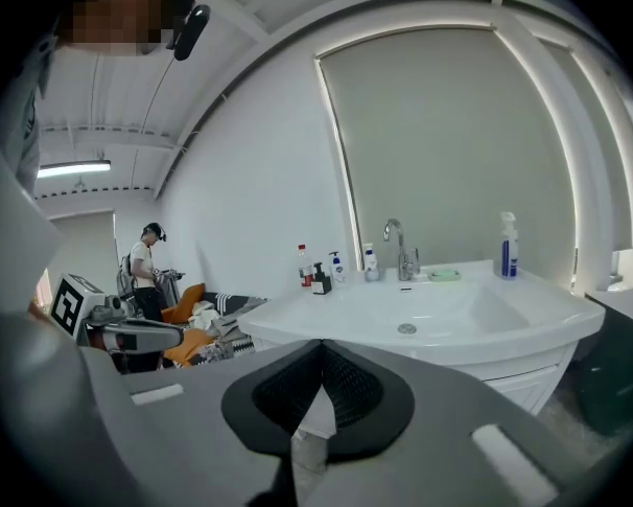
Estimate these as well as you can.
Of the two, the spot at (326, 286) and the spot at (336, 121), the farther is the spot at (336, 121).
The estimated depth of the spot at (347, 167) from the camera is 86.6 cm.
The spot at (177, 257) sits 209.8 cm from the camera.
In this image, the depth of the spot at (239, 220) is roughly 115.4 cm.
The spot at (226, 197) sits 120.9 cm from the camera.
